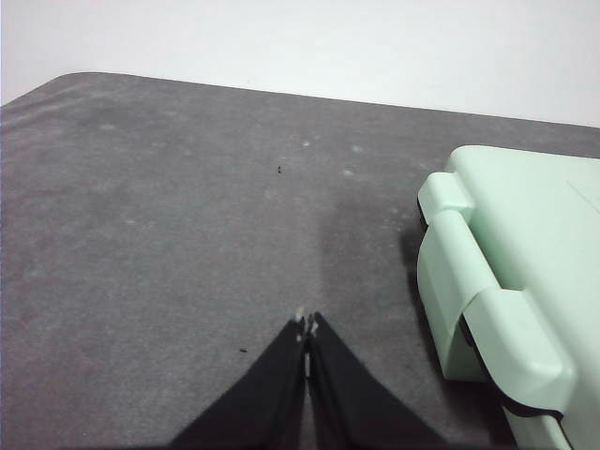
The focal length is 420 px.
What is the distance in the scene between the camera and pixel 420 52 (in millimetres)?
645

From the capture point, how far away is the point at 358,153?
0.51 m

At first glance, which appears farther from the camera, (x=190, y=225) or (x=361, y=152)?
(x=361, y=152)

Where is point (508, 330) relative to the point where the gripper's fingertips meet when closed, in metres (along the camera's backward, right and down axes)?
(-0.060, 0.085, 0.015)

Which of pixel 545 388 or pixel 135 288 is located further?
pixel 135 288

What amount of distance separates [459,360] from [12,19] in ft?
2.47

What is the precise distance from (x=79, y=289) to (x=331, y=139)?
352 millimetres

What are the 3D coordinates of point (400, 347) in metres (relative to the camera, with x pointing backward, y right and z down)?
(-0.266, 0.058, 0.076)

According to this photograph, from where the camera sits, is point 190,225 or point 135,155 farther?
point 135,155

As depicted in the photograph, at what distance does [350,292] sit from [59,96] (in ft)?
1.64

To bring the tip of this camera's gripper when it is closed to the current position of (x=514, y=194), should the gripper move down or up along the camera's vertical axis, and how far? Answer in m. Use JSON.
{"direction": "up", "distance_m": 0.049}

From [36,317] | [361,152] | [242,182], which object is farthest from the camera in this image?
[361,152]

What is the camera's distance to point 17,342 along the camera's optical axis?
241mm

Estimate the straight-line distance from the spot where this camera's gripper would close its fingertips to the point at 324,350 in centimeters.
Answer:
2.7

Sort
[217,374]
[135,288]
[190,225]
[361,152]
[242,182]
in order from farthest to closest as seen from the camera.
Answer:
1. [361,152]
2. [242,182]
3. [190,225]
4. [135,288]
5. [217,374]

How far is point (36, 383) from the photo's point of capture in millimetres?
221

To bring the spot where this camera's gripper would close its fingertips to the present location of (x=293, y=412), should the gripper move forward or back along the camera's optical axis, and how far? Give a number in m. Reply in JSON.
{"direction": "back", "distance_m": 0.028}

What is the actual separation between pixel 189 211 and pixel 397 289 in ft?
0.61

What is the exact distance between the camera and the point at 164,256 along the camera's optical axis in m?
0.32

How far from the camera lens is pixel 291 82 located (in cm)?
67.2

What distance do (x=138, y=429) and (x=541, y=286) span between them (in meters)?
0.20

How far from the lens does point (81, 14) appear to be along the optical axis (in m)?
0.62

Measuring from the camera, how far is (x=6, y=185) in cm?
37.4

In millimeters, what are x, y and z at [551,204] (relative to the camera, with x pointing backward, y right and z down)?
(-256, 146, -12)

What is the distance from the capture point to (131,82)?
2.134 feet

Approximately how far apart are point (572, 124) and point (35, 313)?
2.574ft

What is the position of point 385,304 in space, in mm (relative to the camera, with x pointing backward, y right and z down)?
(-297, 55, 55)
